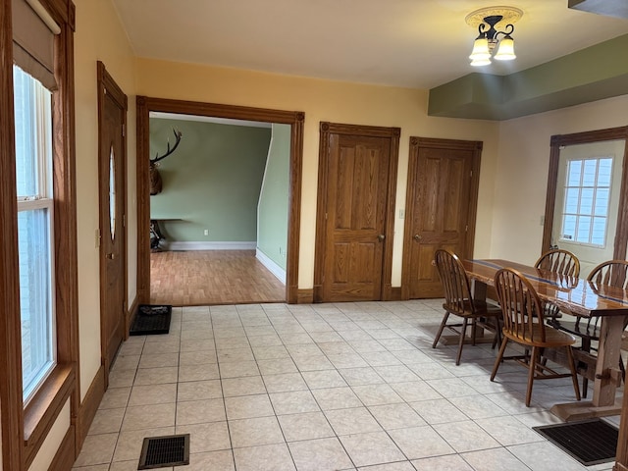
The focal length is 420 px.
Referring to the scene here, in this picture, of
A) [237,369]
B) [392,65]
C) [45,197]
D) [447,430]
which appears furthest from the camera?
[392,65]

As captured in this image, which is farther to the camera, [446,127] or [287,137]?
[287,137]

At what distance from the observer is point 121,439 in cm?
229

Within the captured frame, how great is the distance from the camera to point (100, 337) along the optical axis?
8.96 feet

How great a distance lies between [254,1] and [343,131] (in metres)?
2.27

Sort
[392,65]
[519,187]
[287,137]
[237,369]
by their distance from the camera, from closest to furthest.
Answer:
1. [237,369]
2. [392,65]
3. [519,187]
4. [287,137]

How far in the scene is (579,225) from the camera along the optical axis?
4.50 meters

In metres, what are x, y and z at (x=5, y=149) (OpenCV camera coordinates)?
(-0.94, -0.26, 1.29)

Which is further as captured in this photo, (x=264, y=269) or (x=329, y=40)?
(x=264, y=269)

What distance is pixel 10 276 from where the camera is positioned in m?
1.32

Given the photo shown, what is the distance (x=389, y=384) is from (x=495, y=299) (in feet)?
10.9

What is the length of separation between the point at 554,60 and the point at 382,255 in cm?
276

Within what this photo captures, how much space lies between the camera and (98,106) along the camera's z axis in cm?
263

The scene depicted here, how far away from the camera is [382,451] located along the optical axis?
226 cm

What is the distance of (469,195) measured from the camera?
18.5ft

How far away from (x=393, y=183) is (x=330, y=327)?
2.04 metres

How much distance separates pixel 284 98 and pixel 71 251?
3392 millimetres

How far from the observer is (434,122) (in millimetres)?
5406

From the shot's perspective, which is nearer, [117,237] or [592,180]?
[117,237]

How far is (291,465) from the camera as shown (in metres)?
2.12

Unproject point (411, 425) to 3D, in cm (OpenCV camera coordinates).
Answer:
(59, 114, 254)

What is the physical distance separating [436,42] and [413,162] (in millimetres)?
1893

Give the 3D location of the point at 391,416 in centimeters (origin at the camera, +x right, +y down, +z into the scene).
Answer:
(48, 113, 263)
